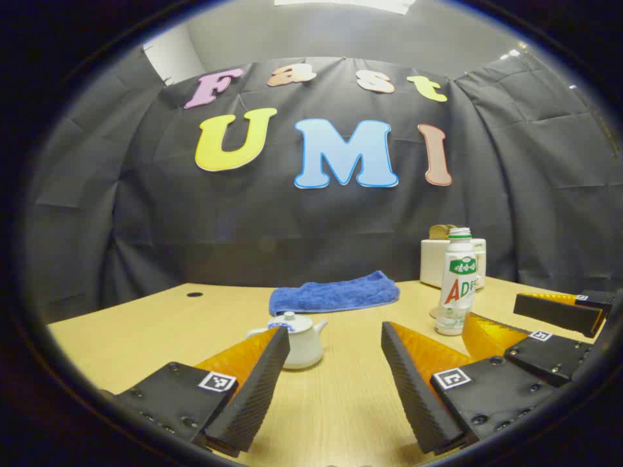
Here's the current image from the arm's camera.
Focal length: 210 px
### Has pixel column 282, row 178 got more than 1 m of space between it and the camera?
no

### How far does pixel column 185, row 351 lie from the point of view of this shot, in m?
Pixel column 185, row 351 sits about 0.254 m away.

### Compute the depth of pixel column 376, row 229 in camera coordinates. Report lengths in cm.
Maybe 69.7 cm.

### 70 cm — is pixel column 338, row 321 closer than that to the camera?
yes

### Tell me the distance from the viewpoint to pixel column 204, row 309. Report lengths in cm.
That's 48.4 cm.

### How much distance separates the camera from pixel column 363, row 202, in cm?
I'd estimate 69.5 cm.

